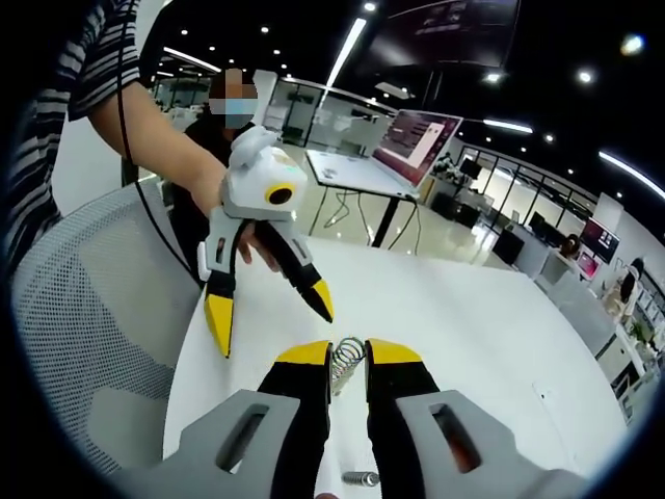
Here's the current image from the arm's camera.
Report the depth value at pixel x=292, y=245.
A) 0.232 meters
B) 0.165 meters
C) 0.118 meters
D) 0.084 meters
A
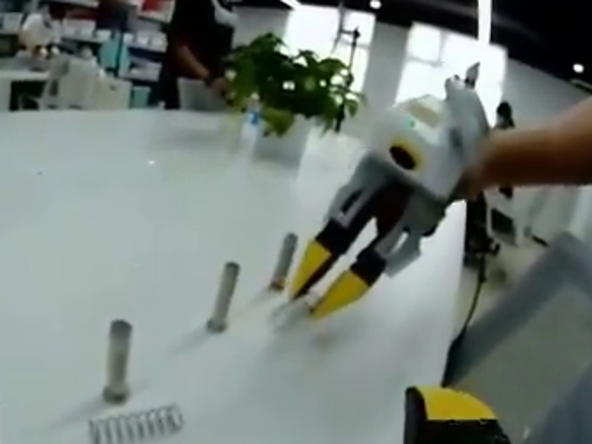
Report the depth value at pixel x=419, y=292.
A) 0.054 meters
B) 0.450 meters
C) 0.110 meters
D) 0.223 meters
B
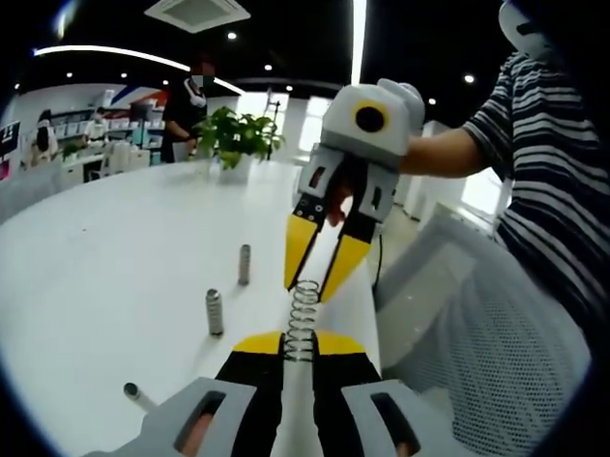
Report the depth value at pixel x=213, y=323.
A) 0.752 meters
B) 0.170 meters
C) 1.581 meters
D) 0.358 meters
B
